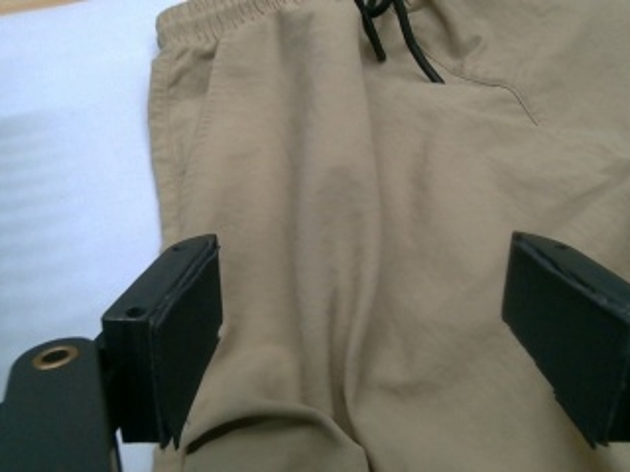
- estimated depth of the point at <24, 50> (cm): 29.7
- distance from camera to the fabric at <373, 197> (cm): 18.2
- the point at <363, 160> distance from lens (cm): 18.9
- the point at <296, 360> depth (cm): 15.8
- the point at <142, 242> camera range (cm): 19.2
- measured distance the fabric at <373, 197> to the point at <296, 360> (cm): 7.4
